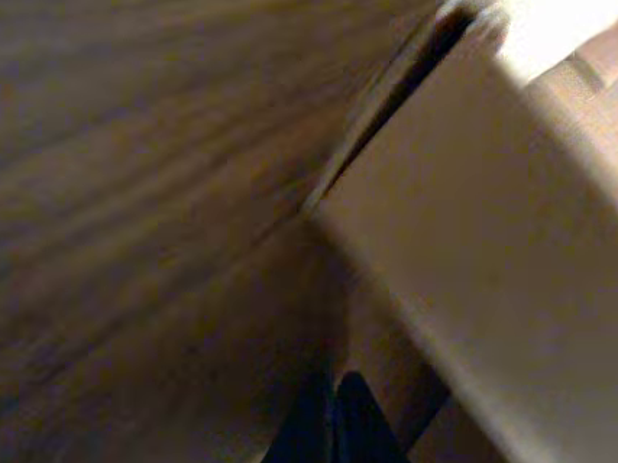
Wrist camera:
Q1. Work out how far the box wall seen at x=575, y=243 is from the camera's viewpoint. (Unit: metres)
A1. 0.063 m

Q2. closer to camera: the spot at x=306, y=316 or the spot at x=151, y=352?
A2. The spot at x=151, y=352

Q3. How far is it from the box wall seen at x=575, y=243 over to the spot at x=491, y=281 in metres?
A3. 0.013 m

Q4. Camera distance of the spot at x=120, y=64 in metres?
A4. 0.055 m

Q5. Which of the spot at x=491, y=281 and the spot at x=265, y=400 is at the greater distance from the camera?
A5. The spot at x=265, y=400

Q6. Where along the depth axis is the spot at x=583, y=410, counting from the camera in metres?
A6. 0.067 m

